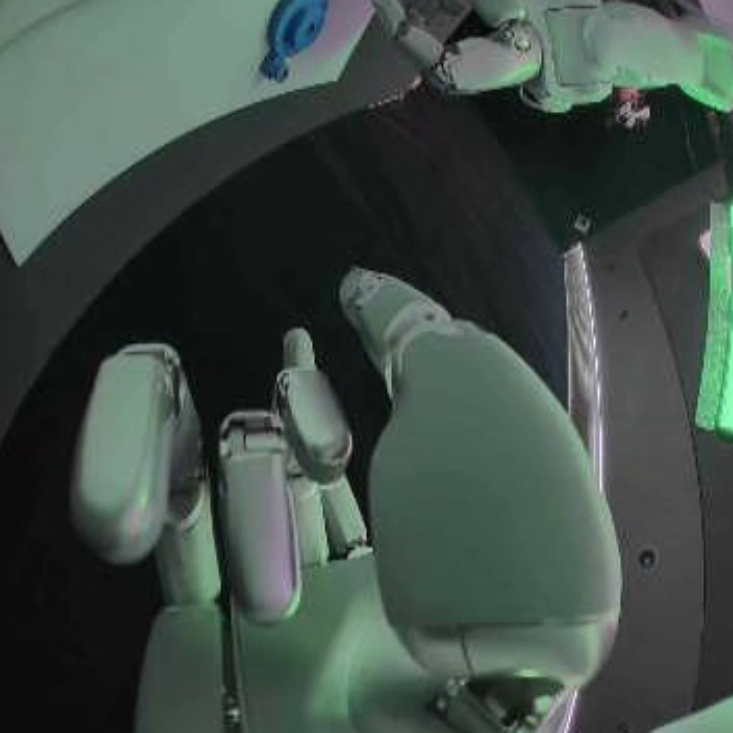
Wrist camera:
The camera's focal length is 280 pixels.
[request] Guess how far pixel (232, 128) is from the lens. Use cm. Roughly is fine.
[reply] 23
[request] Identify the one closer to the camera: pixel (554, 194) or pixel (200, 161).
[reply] pixel (200, 161)
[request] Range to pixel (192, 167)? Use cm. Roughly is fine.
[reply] 21
